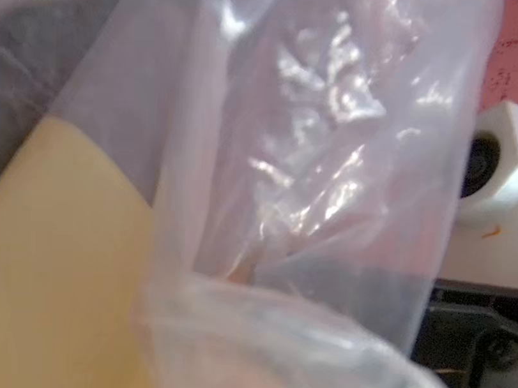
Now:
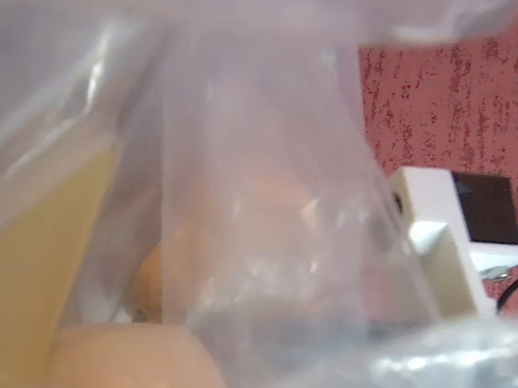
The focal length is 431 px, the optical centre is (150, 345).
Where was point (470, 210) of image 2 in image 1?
moved
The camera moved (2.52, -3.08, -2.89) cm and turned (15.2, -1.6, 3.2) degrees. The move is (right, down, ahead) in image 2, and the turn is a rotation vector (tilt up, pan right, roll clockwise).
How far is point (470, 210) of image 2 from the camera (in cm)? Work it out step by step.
Match in image 1: it moved, so can't triangulate
Depth by eye ≈ 16.9 cm
